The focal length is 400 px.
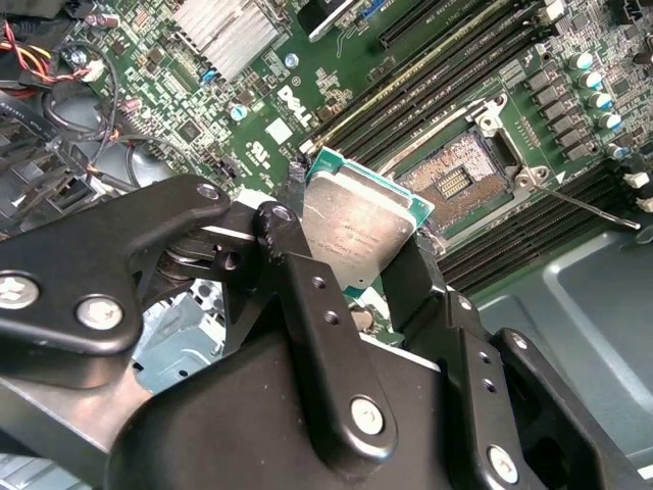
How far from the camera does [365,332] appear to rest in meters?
0.313

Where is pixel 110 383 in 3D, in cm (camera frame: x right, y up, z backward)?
(-3.4, -2.2, -6.3)

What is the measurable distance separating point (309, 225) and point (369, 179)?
2.7cm

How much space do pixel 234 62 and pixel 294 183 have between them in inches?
5.03

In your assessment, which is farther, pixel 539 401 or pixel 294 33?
pixel 294 33

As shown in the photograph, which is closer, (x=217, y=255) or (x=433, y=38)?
(x=217, y=255)

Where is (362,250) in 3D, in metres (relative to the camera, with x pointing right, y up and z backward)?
(0.014, -0.003, -0.147)

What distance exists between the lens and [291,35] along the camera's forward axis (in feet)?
0.749

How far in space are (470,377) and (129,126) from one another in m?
0.251

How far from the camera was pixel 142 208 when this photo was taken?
89 mm

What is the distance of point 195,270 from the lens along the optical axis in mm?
109

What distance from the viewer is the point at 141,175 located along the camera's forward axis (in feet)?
0.929

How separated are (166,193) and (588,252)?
0.279 metres

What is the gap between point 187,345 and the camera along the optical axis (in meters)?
0.231

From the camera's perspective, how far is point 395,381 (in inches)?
3.22

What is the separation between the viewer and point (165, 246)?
92mm

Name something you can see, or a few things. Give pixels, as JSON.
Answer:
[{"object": "thin lever", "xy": [601, 213]}]

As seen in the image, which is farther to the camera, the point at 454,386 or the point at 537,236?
the point at 537,236
